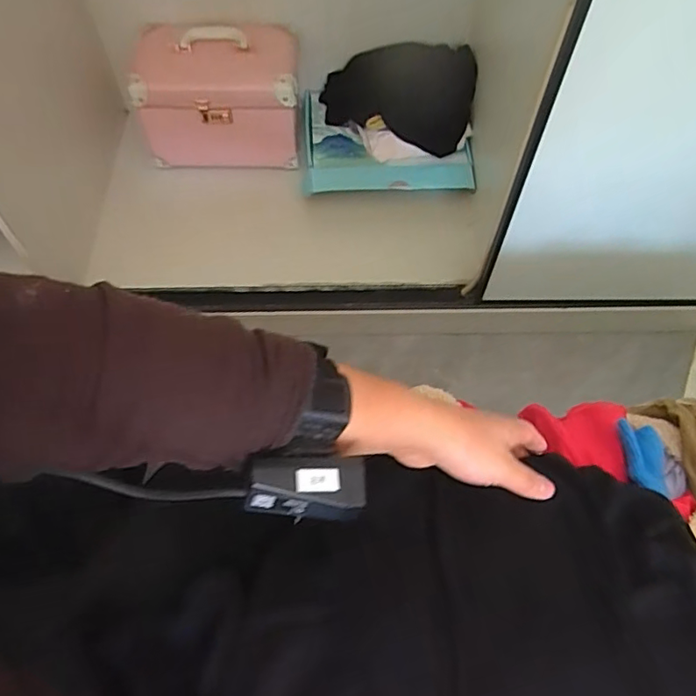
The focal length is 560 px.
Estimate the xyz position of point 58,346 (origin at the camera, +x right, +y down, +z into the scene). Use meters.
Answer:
(-0.132, -0.001, 0.258)

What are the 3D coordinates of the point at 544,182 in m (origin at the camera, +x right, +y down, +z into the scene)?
(0.290, -0.243, 0.831)

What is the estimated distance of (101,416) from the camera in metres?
0.271

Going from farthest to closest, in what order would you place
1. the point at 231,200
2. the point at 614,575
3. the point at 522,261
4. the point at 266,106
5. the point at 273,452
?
1. the point at 231,200
2. the point at 266,106
3. the point at 522,261
4. the point at 614,575
5. the point at 273,452

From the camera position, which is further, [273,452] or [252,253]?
[252,253]

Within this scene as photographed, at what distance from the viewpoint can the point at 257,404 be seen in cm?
30.6

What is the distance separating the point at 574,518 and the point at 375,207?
35.58 inches

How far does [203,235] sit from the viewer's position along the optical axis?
4.173 feet

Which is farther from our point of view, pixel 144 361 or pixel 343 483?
pixel 343 483

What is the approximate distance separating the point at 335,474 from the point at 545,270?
790 millimetres

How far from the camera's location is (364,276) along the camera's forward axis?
1254mm

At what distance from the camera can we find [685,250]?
3.036ft

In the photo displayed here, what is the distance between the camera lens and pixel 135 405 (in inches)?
11.05

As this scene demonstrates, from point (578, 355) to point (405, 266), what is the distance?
0.408 meters

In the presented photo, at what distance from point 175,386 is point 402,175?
98.8cm

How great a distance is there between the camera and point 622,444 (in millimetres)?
511

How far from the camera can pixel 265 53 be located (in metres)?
1.115

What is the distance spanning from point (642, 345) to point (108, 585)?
43.48 inches

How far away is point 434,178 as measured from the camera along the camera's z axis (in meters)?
1.191

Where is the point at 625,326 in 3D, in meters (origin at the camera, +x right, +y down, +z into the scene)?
(0.566, -0.044, 1.142)

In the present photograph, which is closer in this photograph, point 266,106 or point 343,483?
point 343,483

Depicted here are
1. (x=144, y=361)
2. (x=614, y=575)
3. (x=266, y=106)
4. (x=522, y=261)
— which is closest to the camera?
(x=144, y=361)

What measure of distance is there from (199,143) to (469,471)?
1.042 m
